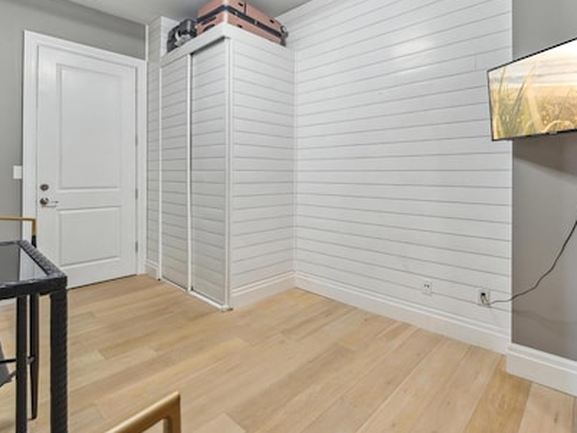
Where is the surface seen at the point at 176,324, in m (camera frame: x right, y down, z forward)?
(-0.80, 0.77, 2.59)

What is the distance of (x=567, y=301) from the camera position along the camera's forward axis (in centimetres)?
166

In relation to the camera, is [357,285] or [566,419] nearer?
[566,419]

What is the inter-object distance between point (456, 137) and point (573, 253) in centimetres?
92

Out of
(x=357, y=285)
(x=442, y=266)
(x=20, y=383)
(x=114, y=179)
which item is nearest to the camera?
(x=20, y=383)

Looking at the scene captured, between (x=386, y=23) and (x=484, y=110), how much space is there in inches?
40.9

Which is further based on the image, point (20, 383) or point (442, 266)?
point (442, 266)

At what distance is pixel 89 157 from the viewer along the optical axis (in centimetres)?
333

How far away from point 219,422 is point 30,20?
350 centimetres

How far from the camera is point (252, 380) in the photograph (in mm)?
1898

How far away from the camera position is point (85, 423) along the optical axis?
1635 millimetres

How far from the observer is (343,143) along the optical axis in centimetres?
278

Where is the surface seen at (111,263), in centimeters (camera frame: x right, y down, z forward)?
(-177, 45, 358)

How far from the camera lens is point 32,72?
2.94 m

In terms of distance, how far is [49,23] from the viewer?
2.98 meters

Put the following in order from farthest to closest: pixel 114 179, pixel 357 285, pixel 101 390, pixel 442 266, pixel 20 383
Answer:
pixel 114 179, pixel 357 285, pixel 442 266, pixel 101 390, pixel 20 383

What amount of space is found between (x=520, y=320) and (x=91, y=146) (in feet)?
12.3

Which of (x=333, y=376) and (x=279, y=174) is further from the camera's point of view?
(x=279, y=174)

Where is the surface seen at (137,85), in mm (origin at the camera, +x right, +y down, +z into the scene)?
(-1606, -1431, 3564)

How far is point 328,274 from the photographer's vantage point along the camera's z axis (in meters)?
3.00

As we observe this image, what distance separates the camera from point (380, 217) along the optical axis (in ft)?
8.49

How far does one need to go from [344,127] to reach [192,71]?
4.97ft

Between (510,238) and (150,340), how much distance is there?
2.37 m
